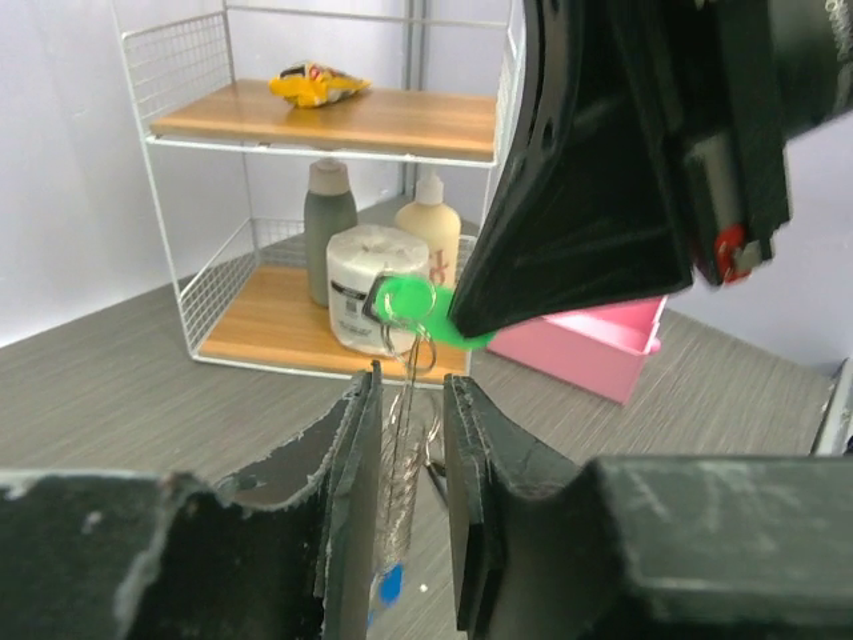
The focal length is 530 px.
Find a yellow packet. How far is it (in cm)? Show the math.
Pixel: (309, 83)
Endpoints: (311, 106), (325, 66)
Size in pixels = sqrt((325 - 311)**2 + (106 - 66)**2) = 42 px
Real size ~ 3.7 cm
Depth = focal length * real size / size in pixels = 530 * 3.7 / 42 = 46.7 cm
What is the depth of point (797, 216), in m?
0.61
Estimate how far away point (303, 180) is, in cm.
77.1
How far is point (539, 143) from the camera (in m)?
0.14
